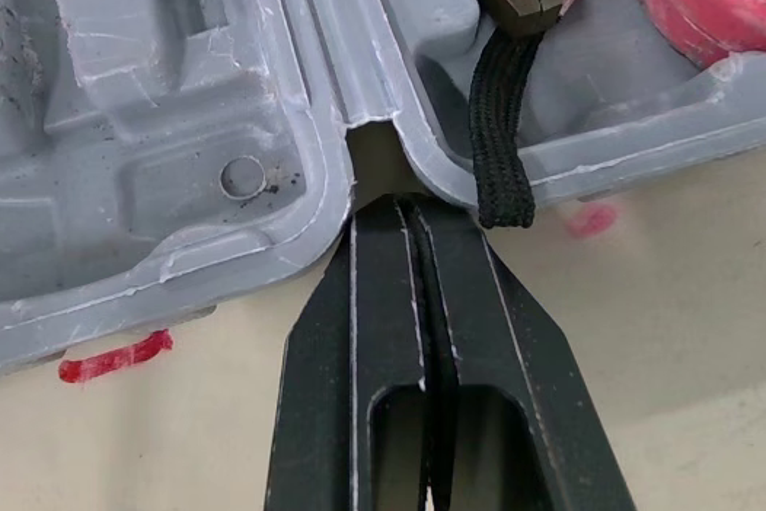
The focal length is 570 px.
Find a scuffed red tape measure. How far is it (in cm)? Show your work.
Position in the image: (73, 371)
Opposite edges: (58, 375), (172, 340)
Apparent size = sqrt((172 - 58)^2 + (375 - 340)^2) = 119 px
Actual size ≈ 2.2 cm
Distance = focal length * actual size / apparent size = 570 * 2.2 / 119 = 10.5 cm
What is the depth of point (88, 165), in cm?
10.5
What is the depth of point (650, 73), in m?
0.108
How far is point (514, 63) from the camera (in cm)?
10.1
